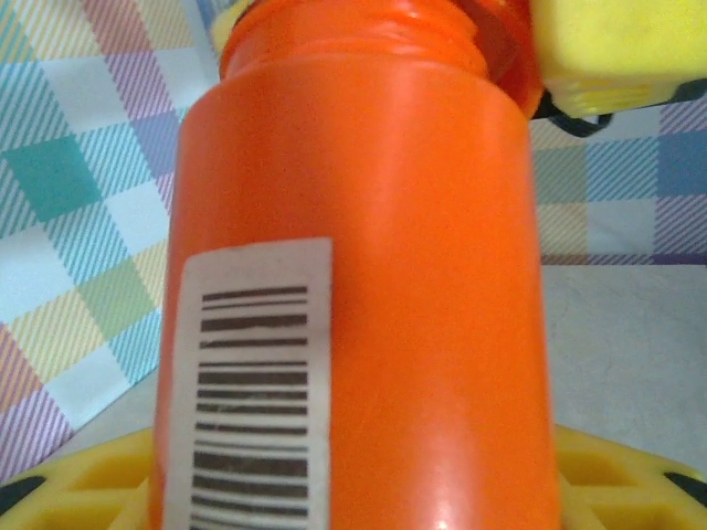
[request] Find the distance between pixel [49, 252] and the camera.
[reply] It's about 0.529 m away.
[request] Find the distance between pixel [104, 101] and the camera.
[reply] It's about 0.595 m away.
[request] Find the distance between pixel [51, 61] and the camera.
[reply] It's about 0.536 m away.
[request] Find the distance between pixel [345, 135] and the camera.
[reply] It's about 0.050 m away.
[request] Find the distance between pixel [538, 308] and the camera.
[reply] It's about 0.060 m away.
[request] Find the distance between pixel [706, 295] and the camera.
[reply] It's about 0.509 m away.
